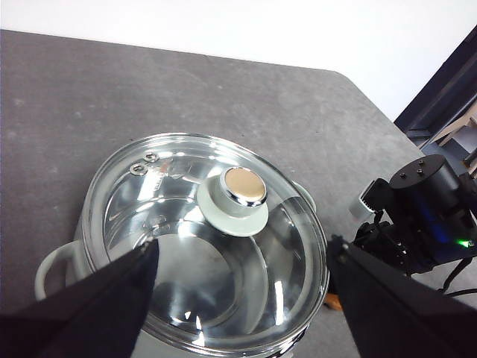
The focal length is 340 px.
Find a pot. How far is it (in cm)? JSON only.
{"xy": [241, 286], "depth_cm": 39.9}
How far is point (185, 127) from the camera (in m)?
0.617
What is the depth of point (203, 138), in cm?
39.6
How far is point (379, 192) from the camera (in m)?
0.400
